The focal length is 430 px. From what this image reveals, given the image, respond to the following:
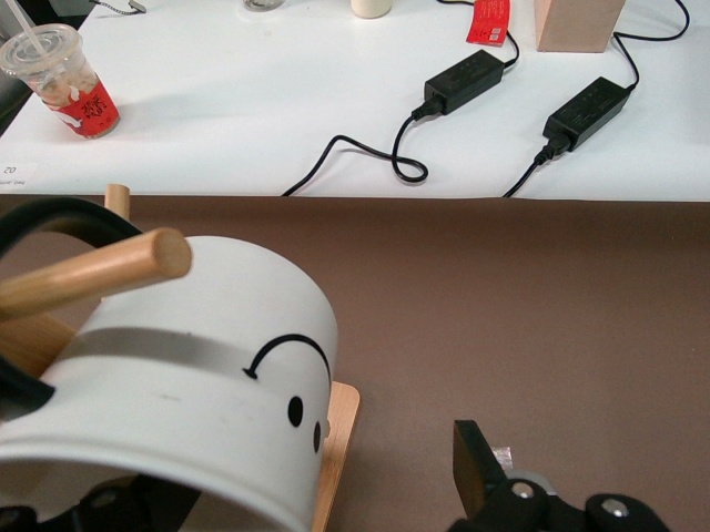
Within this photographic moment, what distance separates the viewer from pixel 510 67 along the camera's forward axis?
61.5cm

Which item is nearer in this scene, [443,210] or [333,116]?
[443,210]

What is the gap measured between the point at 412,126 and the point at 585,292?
300mm

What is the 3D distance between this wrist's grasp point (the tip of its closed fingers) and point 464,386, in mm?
253

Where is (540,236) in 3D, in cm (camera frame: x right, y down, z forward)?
(19.7, -3.7, 46.3)

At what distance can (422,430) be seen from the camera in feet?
1.225

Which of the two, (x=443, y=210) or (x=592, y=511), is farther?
(x=443, y=210)

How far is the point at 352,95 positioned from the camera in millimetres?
610

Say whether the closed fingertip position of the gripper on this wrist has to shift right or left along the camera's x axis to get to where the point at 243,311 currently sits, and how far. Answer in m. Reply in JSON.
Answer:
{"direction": "left", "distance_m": 0.023}

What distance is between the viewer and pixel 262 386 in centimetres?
11.8

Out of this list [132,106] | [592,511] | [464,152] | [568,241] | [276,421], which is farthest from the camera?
[132,106]

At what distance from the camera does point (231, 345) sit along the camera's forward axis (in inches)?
4.64

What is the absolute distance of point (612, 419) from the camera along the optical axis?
36.5 centimetres

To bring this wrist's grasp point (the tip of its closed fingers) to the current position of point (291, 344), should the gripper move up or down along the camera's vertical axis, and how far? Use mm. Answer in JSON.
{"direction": "up", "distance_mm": 40}

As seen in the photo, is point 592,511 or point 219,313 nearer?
point 592,511

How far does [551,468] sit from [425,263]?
0.220m

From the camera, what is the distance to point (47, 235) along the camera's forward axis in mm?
520

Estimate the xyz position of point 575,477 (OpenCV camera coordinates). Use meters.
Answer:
(0.176, 0.168, 0.346)

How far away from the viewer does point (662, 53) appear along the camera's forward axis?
60.1 centimetres

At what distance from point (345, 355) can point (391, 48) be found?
49.3 centimetres

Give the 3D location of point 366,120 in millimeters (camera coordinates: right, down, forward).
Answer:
(11, -205, 583)

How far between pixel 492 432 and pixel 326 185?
1.091 ft

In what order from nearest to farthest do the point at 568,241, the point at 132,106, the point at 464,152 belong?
the point at 568,241 < the point at 464,152 < the point at 132,106

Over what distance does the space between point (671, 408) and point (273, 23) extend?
2.499ft

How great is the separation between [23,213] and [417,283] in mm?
370

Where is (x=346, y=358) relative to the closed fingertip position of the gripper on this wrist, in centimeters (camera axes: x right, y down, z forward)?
(-0.1, 2.2, 24.7)

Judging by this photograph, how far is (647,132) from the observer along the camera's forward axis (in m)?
0.532
